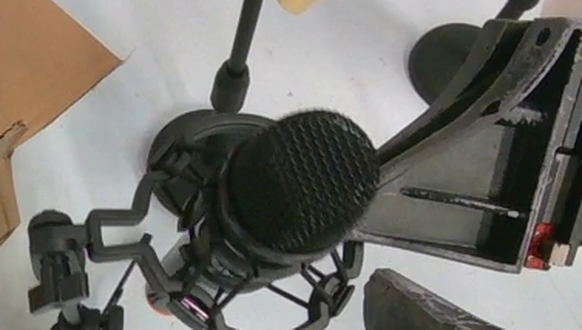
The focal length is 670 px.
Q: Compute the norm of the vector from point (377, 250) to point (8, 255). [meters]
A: 0.311
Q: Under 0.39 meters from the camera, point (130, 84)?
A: No.
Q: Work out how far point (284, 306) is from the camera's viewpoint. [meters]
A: 0.546
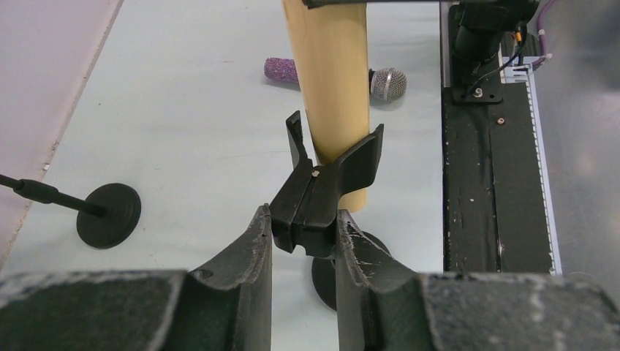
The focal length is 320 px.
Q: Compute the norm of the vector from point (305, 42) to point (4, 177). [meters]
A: 0.440
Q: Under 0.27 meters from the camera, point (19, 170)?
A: No.
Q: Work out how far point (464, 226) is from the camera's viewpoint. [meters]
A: 0.415
